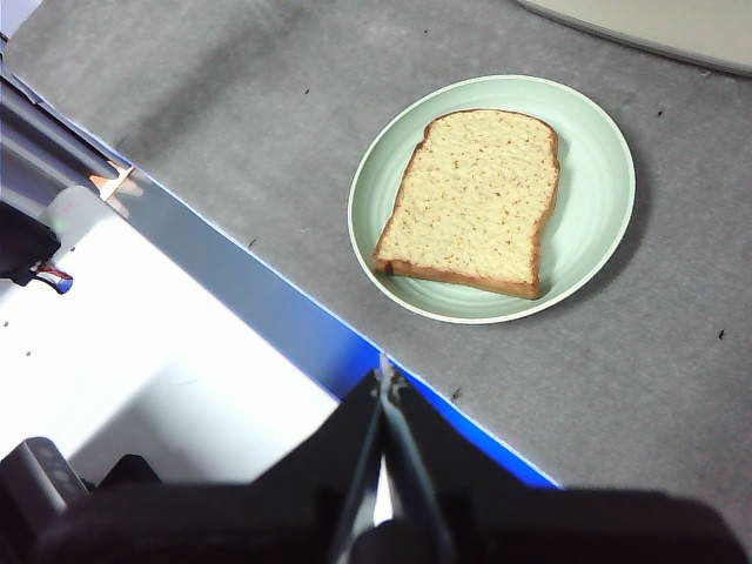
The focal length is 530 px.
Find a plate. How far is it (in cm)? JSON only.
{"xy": [589, 222], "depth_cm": 36.1}
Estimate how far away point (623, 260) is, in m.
0.35
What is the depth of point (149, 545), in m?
0.05
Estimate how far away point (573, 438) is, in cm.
32.0
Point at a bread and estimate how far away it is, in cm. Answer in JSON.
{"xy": [476, 196], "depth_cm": 37.5}
